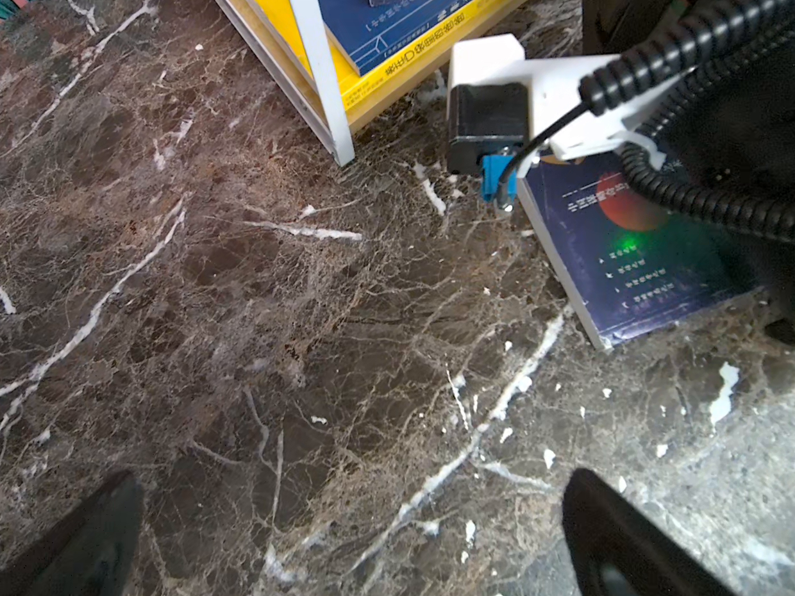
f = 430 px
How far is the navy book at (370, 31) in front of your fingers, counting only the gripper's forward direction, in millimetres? ~219mm
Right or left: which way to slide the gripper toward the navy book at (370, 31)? right
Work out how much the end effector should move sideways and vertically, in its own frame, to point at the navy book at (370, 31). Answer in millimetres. 13mm to the right; 80mm up
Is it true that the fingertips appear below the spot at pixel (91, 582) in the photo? no
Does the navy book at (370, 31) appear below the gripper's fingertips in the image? no
